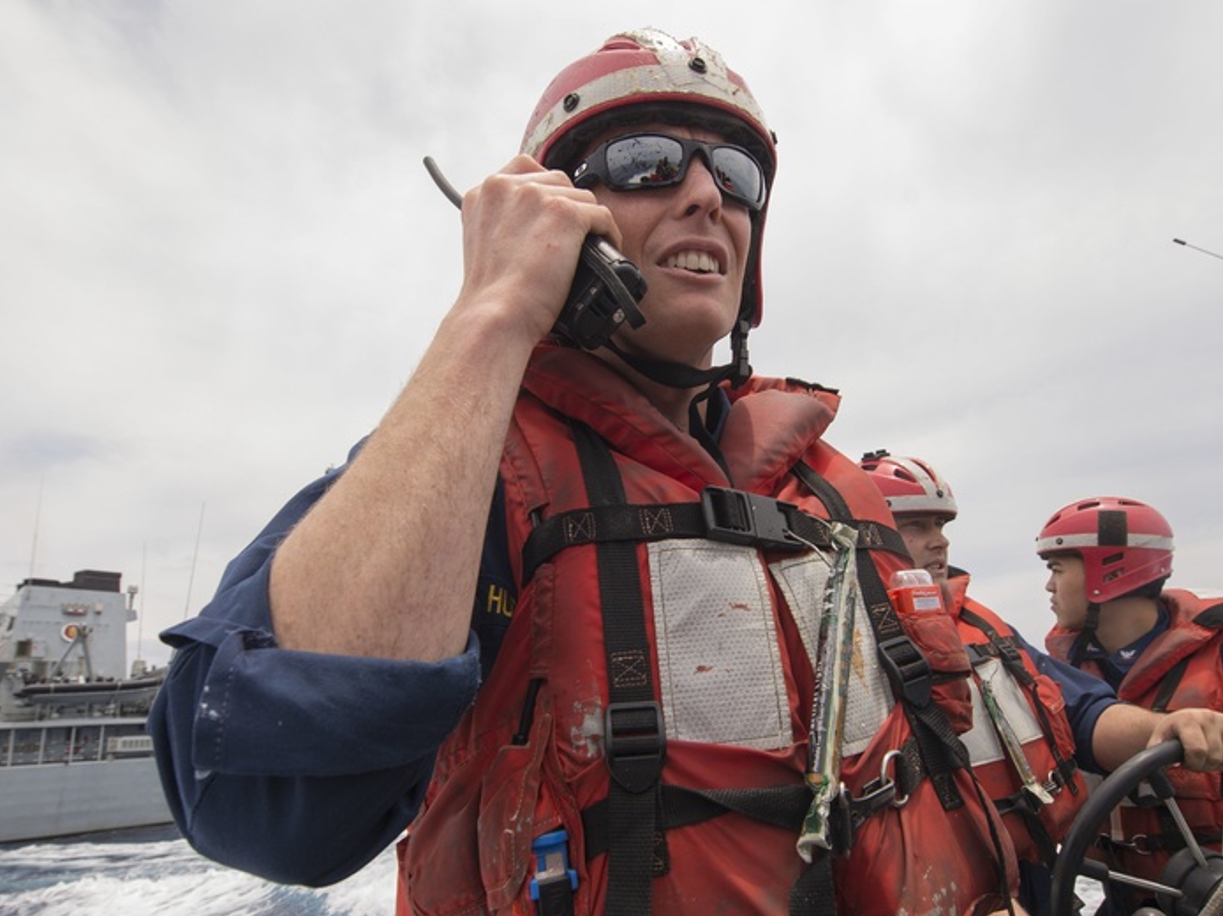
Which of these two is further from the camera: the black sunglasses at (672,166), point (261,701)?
The black sunglasses at (672,166) lies farther out.
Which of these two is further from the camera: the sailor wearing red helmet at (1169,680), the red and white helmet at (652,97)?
The sailor wearing red helmet lies farther out.
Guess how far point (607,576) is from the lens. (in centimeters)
Point (607,576) sits about 62.3 cm away.
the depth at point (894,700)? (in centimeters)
I'd say 72.0 cm.
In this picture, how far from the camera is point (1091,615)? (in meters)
Depth: 1.997 m.
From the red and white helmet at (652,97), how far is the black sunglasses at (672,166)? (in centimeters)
About 7.0 cm.
